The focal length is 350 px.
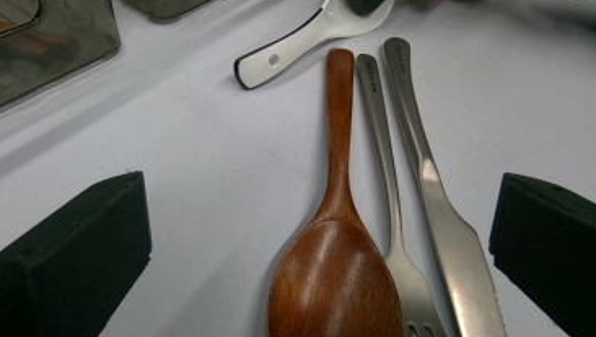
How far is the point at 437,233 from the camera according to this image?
0.479 ft

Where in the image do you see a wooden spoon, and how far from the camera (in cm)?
[337,275], 11.4 cm

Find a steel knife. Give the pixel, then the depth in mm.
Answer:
(438, 210), 153 mm

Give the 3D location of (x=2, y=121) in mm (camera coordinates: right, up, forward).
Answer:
(-127, 20, 146)

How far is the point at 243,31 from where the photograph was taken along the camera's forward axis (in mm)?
215

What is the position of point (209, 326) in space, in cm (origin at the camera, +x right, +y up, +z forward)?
(-2.9, -5.1, 11.4)

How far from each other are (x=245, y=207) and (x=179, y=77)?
8.5 cm

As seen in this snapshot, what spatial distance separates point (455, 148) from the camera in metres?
0.186

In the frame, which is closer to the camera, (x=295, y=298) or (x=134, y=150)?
(x=295, y=298)

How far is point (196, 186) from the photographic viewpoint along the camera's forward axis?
0.474 ft

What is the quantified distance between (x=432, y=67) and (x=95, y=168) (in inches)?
7.93

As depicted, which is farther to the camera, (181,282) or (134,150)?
(134,150)

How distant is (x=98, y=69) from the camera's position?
0.174 metres

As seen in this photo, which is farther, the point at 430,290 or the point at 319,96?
the point at 319,96

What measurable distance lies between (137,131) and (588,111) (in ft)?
0.884

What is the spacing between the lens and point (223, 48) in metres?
0.202

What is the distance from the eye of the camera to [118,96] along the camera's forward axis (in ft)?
0.545

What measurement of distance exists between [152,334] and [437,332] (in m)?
0.093

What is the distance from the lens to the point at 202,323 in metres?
0.114

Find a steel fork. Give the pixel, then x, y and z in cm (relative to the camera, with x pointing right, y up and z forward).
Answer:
[383, 168], at (3.9, 0.0, 16.3)
